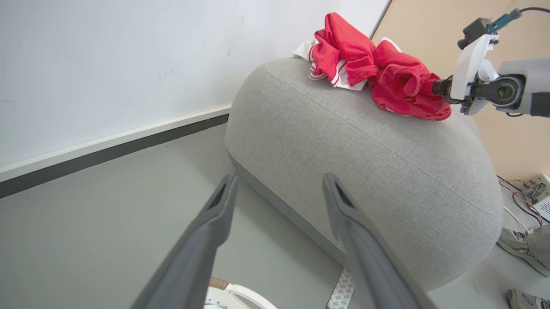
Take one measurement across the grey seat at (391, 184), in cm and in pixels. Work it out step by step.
Real size ≈ 53.4 cm
Edge pixels: (226, 128), (502, 222)
Size in the image = √((502 - 226)² + (222 - 128)²) = 292 px
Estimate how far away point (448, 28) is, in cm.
111.0
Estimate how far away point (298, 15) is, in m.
0.75
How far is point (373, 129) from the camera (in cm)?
35.5
